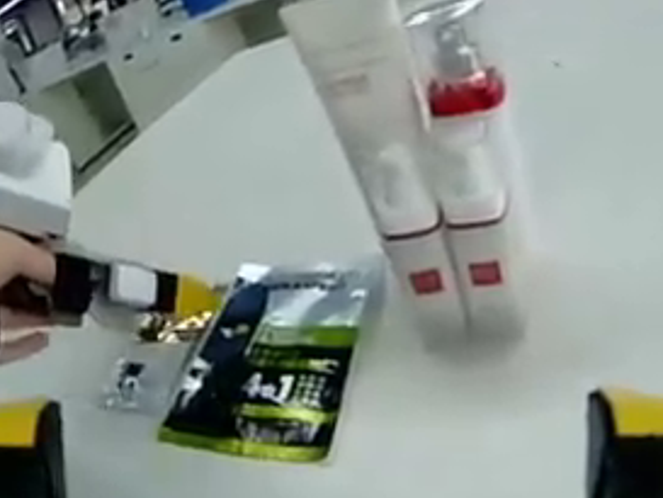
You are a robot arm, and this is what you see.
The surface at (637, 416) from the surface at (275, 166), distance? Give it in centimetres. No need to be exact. 49 centimetres.
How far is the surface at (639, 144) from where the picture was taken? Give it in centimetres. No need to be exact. 35 centimetres.
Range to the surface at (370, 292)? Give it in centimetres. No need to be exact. 33 centimetres.
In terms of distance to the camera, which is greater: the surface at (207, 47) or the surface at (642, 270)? The surface at (207, 47).
